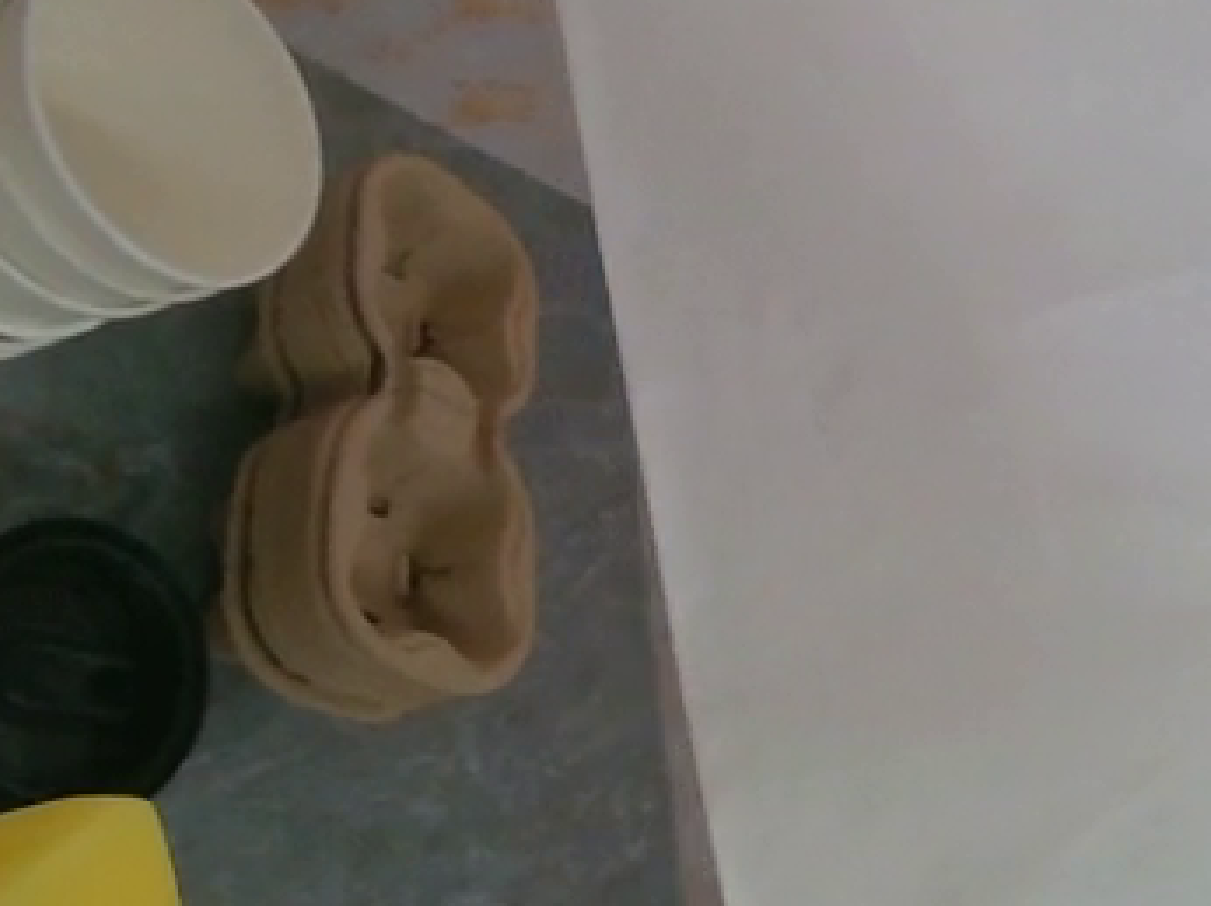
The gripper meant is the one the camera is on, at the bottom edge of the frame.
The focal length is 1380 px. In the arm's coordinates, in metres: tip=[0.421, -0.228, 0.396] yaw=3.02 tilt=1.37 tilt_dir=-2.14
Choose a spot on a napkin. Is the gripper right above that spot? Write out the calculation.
Napkin: at (1177, 463)
Spot straight below the gripper: left of the picture
Gap right in the picture ≈ 0.050 m
Gap up in the picture ≈ 0.053 m
Picture right, in the arm's axes = (cos(yaw), sin(yaw)) = (cos(3.02), sin(3.02)) = (-0.993, 0.121)
Picture up, in the arm's axes = (-sin(yaw), cos(yaw)) = (-0.121, -0.993)
Move = gap right * picture right + gap up * picture up = 0.050 * (-0.993, 0.121) + 0.053 * (-0.121, -0.993) = (-0.056, -0.047) m
Target = tip + move = (0.421, -0.228) + (-0.056, -0.047) = (0.365, -0.275) m
Distance to move = sqrt((-0.056)^2 + (-0.047)^2) = 0.073 m
Lined up (within 0.02 m)? 0.073 >= 0.02, so no
